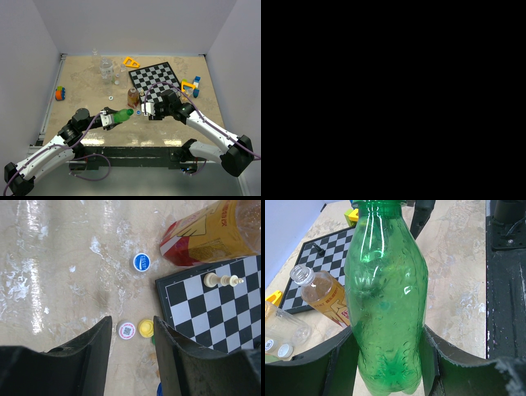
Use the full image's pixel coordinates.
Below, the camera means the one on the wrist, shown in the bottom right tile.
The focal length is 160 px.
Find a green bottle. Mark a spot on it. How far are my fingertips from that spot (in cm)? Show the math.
Where the fingertips would meet: pixel (389, 325), depth ~ 14.8 cm
Green bottle: pixel (387, 290), depth ~ 8.7 cm
Forward = object depth - fingertip depth = 8.7 - 14.8 = -6.1 cm
Right of the fingertips ~ 0.3 cm
Down from the fingertips ~ -2.9 cm
Straight-line distance = sqrt(forward**2 + right**2 + down**2) = sqrt((-6.1)**2 + 0.3**2 + (-2.9)**2) = 6.8 cm
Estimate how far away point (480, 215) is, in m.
0.443
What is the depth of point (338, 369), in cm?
8.7
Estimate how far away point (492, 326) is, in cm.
28.7
